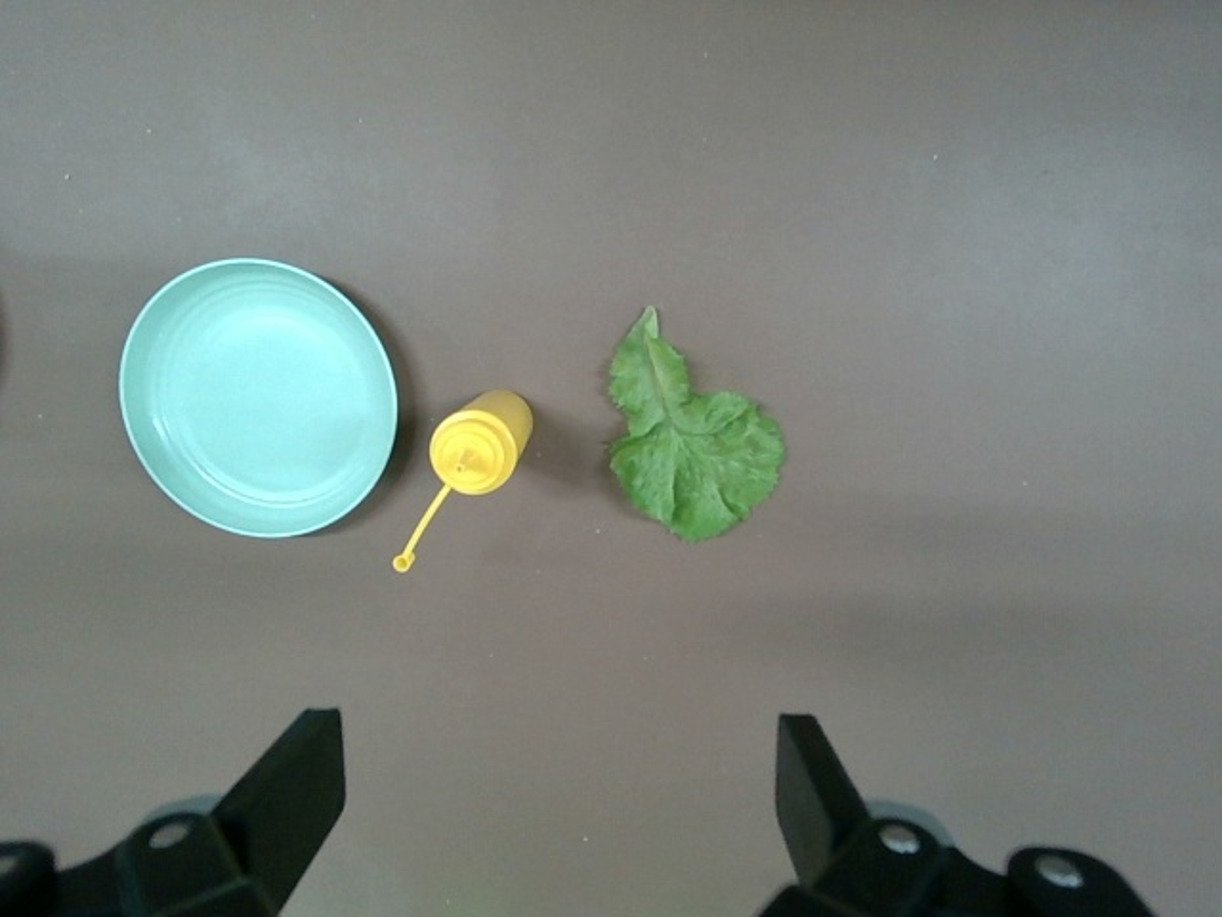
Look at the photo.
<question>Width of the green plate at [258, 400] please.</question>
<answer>20.0 cm</answer>
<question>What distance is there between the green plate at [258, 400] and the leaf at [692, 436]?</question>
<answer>31.9 cm</answer>
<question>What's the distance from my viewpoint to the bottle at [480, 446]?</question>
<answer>39.7 cm</answer>
